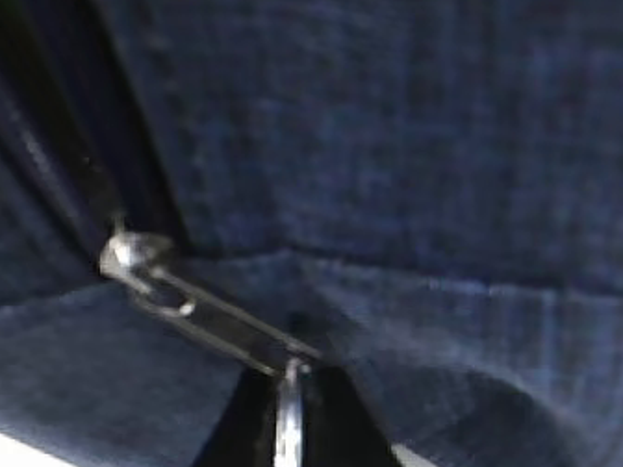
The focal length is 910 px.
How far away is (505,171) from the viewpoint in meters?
0.070

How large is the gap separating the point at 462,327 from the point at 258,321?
2.5cm

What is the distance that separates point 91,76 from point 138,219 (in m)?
0.018

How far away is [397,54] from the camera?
0.208 ft

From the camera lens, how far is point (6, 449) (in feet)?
0.672

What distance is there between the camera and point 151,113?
0.243 ft

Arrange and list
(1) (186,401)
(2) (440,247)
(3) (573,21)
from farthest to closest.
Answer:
(1) (186,401), (2) (440,247), (3) (573,21)

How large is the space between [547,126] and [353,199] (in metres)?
0.018

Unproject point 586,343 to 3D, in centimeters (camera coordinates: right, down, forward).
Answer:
(2.5, 1.0, 8.4)

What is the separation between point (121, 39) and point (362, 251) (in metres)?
0.029

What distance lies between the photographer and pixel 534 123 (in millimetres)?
65

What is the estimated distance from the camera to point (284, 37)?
6.5 cm

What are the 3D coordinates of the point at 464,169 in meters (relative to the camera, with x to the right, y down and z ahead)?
(0.012, -0.005, 0.070)

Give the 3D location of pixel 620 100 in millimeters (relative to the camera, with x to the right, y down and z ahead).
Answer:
(21, -9, 62)

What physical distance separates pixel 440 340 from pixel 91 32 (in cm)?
4.5

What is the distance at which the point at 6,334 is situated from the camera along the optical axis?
0.097m

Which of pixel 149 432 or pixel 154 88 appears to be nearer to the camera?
pixel 154 88

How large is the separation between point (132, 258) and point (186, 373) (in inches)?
1.16

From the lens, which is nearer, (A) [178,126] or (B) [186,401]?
(A) [178,126]

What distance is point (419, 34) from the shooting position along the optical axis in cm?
6.2

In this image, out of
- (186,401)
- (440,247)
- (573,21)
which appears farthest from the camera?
(186,401)

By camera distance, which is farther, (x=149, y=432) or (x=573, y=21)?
(x=149, y=432)

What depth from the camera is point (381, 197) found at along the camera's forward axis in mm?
76
